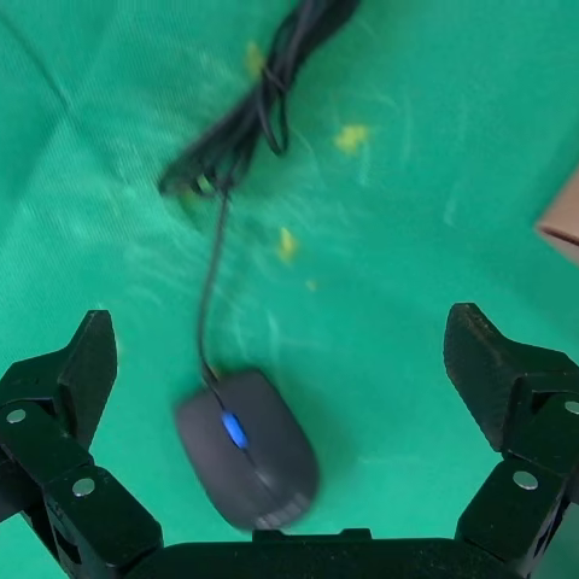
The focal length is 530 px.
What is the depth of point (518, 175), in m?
0.28
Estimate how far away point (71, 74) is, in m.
0.20
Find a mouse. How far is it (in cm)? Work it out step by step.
Location: (247, 445)
Opposite edges: (201, 481), (299, 425)
Span in the image = √((299 - 201)² + (481 - 425)²) = 113 px
True span ≈ 6.0 cm
Distance from the camera = focal length × true span / span in the image = 530 × 6.0 / 113 = 28.1 cm
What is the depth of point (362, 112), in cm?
24.0
